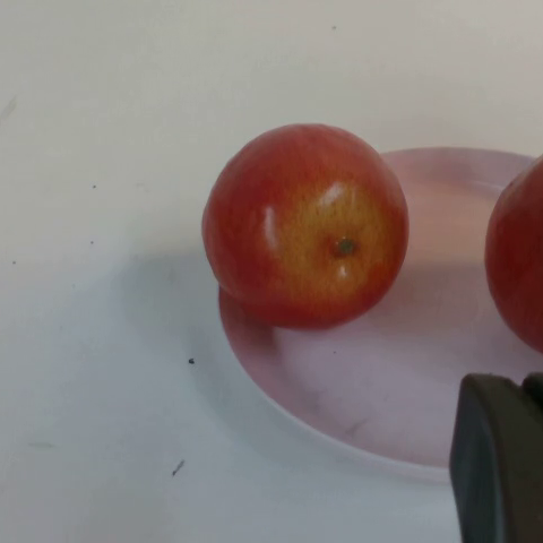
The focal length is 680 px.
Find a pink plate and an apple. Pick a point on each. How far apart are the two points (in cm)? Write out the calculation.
Pink plate: pixel (373, 381), depth ≈ 26.9 cm
Apple: pixel (306, 217), depth ≈ 22.3 cm
Offset across the image ≈ 6.7 cm
Depth offset = 26.9 − 22.3 = 4.6 cm
Distance = √(offset across the image² + depth offset²) = √(6.7² + 4.6²) = 8.1 cm
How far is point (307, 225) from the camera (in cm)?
22.4
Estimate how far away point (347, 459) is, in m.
0.248
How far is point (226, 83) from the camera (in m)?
0.468
